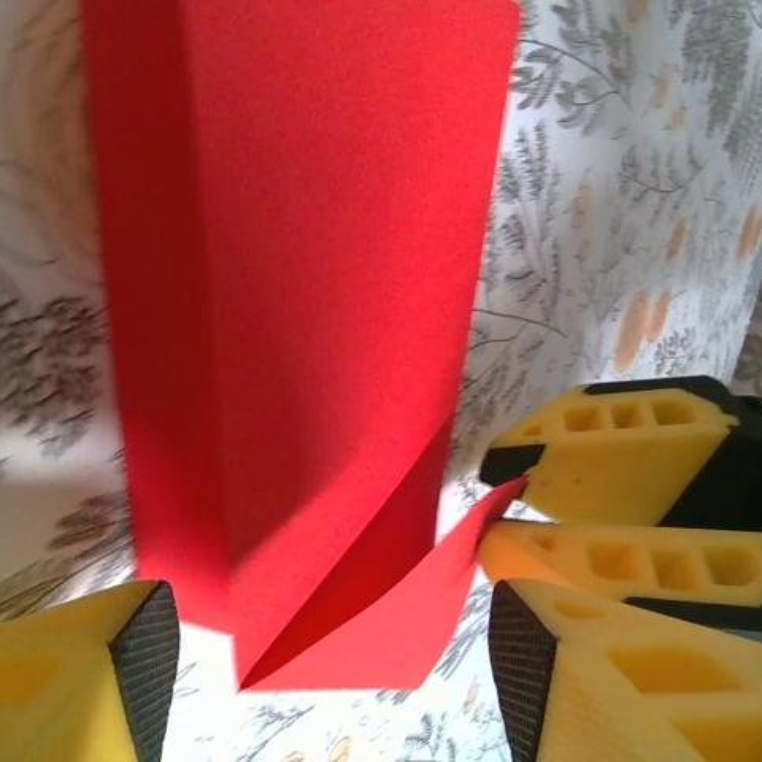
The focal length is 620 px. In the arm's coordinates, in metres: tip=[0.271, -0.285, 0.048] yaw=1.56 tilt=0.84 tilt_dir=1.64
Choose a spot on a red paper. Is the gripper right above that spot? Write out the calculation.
Red paper: pixel (296, 151)
Spot straight below the gripper: (218, 537)
Gap right in the picture ≈ 0.020 m
Gap up in the picture ≈ 0.064 m
Picture right, in the arm's axes = (cos(yaw), sin(yaw)) = (cos(1.56), sin(1.56)) = (0.011, 1.000)
Picture up, in the arm's axes = (-sin(yaw), cos(yaw)) = (-1.000, 0.011)
Move = gap right * picture right + gap up * picture up = 0.020 * (0.011, 1.000) + 0.064 * (-1.000, 0.011) = (-0.064, 0.021) m
Target = tip + move = (0.271, -0.285) + (-0.064, 0.021) = (0.207, -0.264) m
Length of the move = sqrt((-0.064)^2 + 0.021^2) = 0.067 m
Lined up (within 0.02 m)? 0.067 >= 0.02, so no
